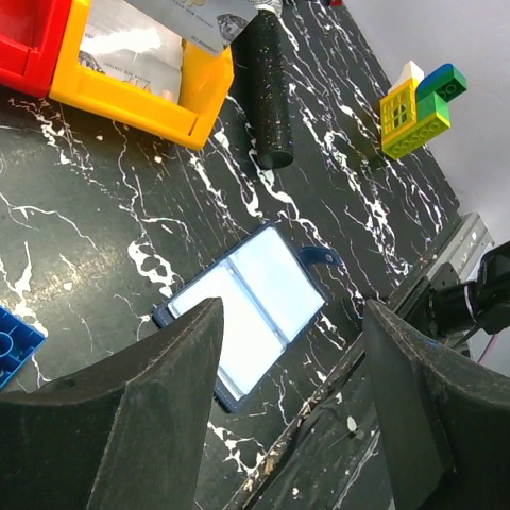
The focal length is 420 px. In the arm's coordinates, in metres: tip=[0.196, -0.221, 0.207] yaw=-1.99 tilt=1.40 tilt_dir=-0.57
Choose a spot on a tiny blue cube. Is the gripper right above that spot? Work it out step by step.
Tiny blue cube: pixel (1, 342)
Where the gripper would land: (107, 381)
Offset right in the image ≈ -0.069 m
Offset up in the image ≈ 0.007 m
Image right, in the arm's axes = (cos(yaw), sin(yaw)) = (cos(-1.99), sin(-1.99)) = (-0.407, -0.913)
Image up, in the arm's axes = (-sin(yaw), cos(yaw)) = (0.913, -0.407)
Move = offset right · image right + offset up · image up = -0.069 · (-0.407, -0.913) + 0.007 · (0.913, -0.407) = (0.034, 0.060) m
New position = tip + move = (0.196, -0.221) + (0.034, 0.060) = (0.230, -0.161) m
Length of the move = √(0.034² + 0.060²) = 0.069 m
Lined up (within 0.02 m)? 0.069 ≥ 0.02, so no
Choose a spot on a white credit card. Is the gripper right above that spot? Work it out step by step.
White credit card: pixel (209, 23)
Where the gripper would land: (107, 381)
Offset right in the image ≈ -0.012 m (measured parallel to the ground, though from here the point appears right of the landing spot)
Offset up in the image ≈ 0.246 m
Image right, in the arm's axes = (cos(yaw), sin(yaw)) = (cos(-1.99), sin(-1.99)) = (-0.407, -0.913)
Image up, in the arm's axes = (-sin(yaw), cos(yaw)) = (0.913, -0.407)
Move = offset right · image right + offset up · image up = -0.012 · (-0.407, -0.913) + 0.246 · (0.913, -0.407) = (0.229, -0.089) m
New position = tip + move = (0.196, -0.221) + (0.229, -0.089) = (0.425, -0.310) m
Length of the move = √(0.229² + (-0.089)²) = 0.246 m
Lined up (within 0.02 m)? 0.246 ≥ 0.02, so no
